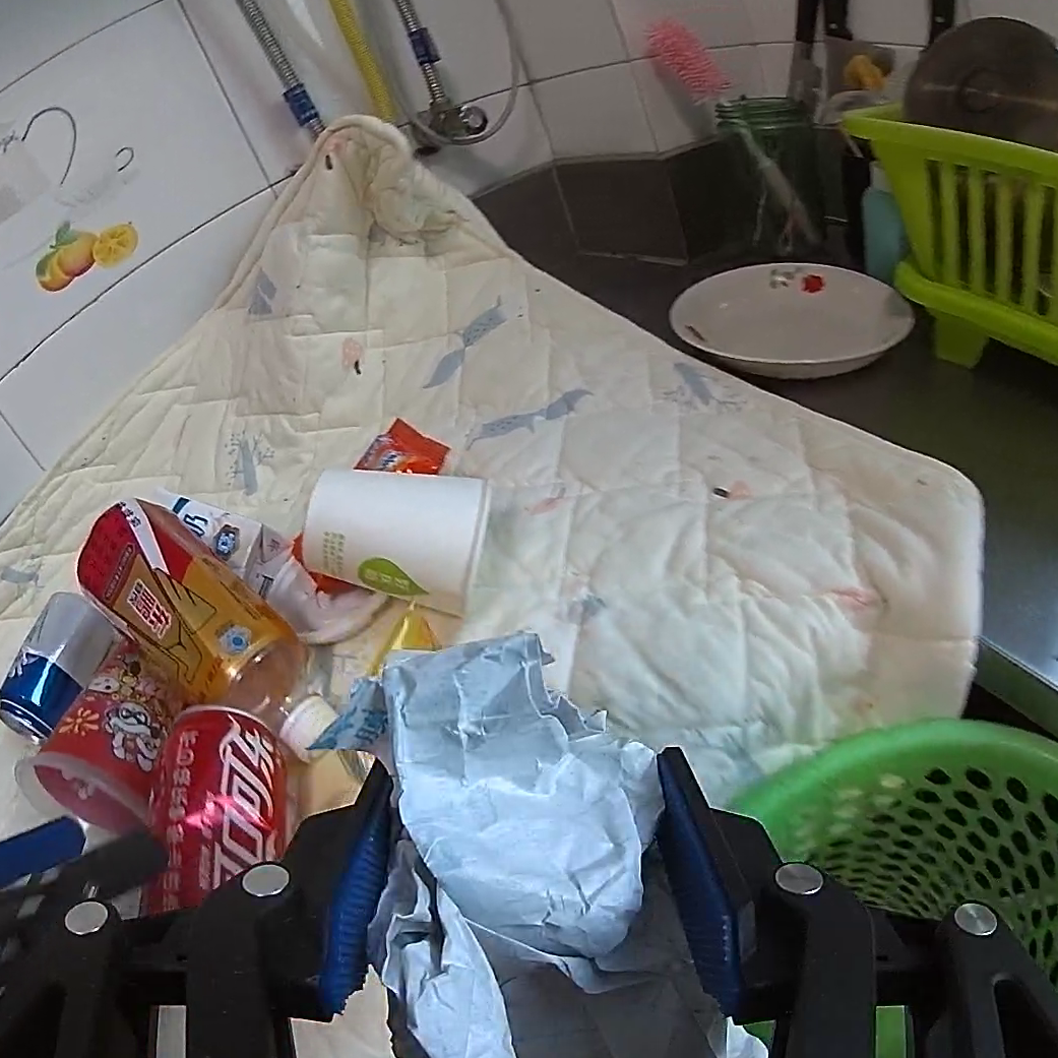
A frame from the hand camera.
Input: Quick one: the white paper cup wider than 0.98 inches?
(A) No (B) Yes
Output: (B)
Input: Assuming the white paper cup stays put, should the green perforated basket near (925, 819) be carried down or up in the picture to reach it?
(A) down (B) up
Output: (B)
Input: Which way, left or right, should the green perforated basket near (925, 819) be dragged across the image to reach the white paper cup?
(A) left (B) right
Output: (A)
